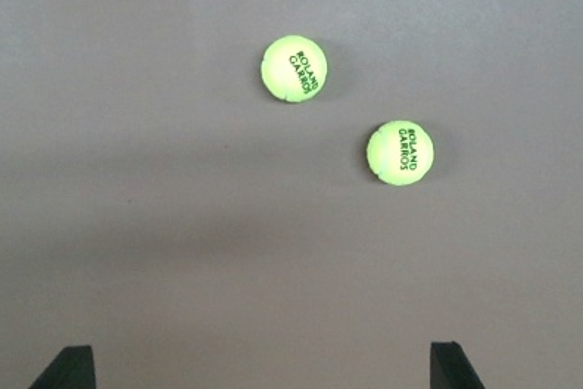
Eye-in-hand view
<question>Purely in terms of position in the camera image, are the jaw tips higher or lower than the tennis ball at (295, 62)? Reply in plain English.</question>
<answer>The jaw tips are lower in the camera image.</answer>
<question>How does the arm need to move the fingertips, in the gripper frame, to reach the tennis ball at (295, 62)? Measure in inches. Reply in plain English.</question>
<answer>Roughly 0.4 inches to the right, 3.8 inches up and 16.6 inches forward.</answer>
